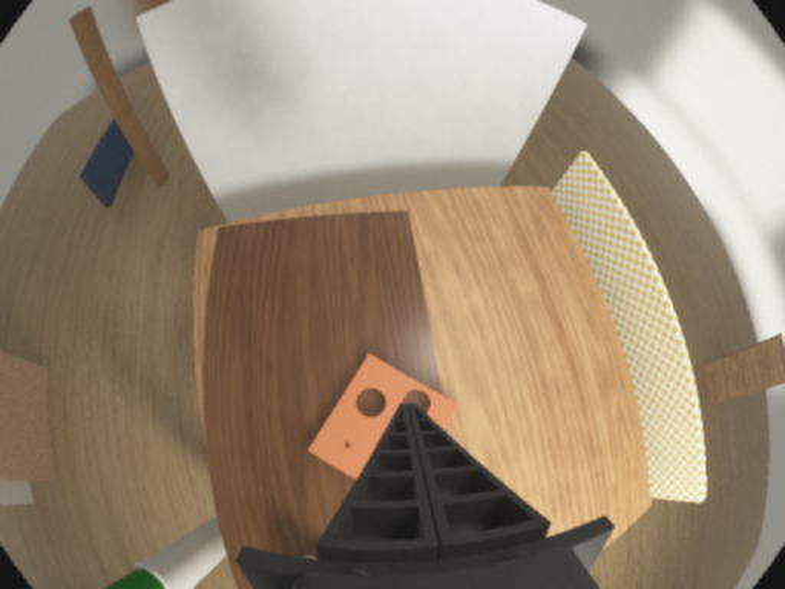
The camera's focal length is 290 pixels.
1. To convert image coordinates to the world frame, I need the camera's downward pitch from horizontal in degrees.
Approximately 67 degrees.
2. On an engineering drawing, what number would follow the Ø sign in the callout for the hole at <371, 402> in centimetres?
Approximately 3.8cm.
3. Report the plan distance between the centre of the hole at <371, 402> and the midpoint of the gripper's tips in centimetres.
Approximately 1.4cm.
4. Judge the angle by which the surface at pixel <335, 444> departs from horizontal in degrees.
Approximately 0 degrees.
